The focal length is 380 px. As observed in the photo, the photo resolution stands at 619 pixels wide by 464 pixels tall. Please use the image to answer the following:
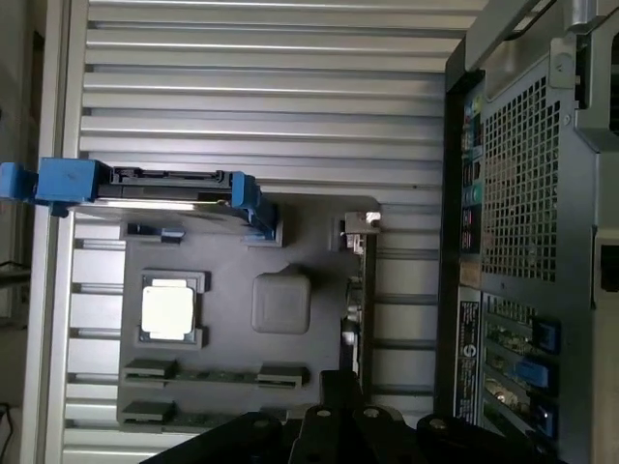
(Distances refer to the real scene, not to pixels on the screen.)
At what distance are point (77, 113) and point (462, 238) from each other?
1.162ft

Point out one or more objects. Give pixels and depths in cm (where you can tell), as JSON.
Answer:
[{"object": "gpu", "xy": [356, 289], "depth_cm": 26.0}, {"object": "holder", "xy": [280, 247]}, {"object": "bracket", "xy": [361, 223], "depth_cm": 20.7}, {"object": "small square silver chip", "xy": [171, 311], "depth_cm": 31.1}]

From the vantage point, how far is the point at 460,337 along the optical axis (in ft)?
1.02

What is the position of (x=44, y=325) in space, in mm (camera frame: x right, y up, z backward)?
(-235, -79, -335)

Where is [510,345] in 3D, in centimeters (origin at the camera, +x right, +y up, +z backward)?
(16.4, -8.8, -30.6)

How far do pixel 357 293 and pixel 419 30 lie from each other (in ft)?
0.81

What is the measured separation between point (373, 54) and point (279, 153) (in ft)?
0.40

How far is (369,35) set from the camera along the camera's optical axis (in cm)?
34.0

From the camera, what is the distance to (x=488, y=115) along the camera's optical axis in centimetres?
26.9

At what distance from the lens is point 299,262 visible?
32.8cm

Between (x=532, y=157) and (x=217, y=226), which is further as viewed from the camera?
(x=217, y=226)

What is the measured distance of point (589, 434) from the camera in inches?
6.34

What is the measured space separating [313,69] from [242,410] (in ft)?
0.99

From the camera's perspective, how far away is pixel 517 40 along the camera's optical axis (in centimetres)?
26.8

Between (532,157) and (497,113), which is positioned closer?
(532,157)

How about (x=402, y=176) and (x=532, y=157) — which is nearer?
(x=532, y=157)

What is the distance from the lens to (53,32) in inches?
13.49

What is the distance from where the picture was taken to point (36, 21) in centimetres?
116.0
